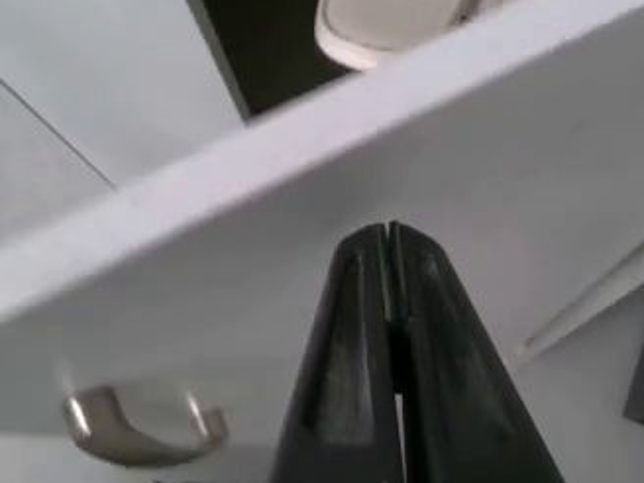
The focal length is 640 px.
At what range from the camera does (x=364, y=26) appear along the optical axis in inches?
15.14

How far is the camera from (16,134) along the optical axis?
1.144 metres

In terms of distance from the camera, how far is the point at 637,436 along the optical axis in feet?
2.841

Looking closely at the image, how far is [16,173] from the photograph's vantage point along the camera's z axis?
1.124 meters

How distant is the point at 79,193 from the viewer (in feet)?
3.587

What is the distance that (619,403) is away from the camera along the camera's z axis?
88.0 centimetres

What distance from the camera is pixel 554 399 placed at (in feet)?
2.912

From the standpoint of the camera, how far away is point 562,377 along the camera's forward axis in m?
0.890
